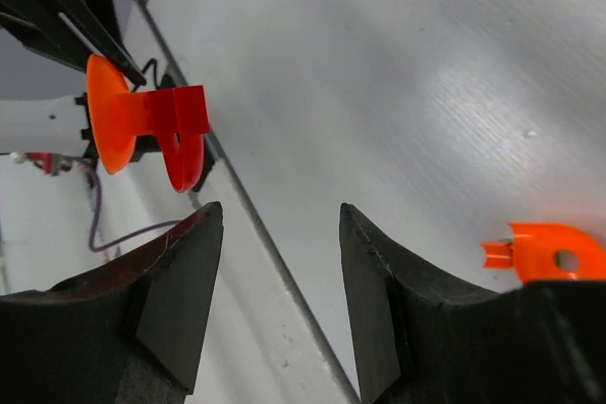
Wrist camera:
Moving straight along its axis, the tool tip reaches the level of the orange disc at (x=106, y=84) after 0.032 m.
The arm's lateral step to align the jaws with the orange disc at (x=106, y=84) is 0.063 m left.
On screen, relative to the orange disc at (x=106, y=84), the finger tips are lower.
